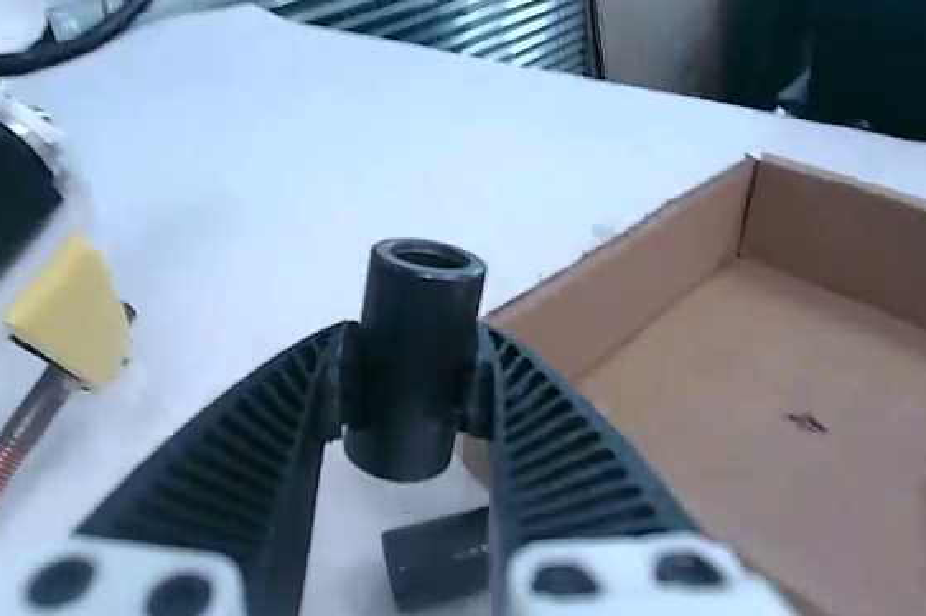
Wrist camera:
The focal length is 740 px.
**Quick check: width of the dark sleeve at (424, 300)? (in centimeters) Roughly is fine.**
2 cm

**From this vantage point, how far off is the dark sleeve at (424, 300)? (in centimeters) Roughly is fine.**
11 cm

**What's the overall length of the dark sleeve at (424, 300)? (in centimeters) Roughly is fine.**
4 cm

